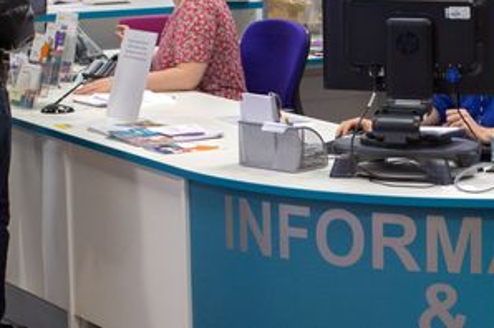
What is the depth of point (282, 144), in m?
3.711
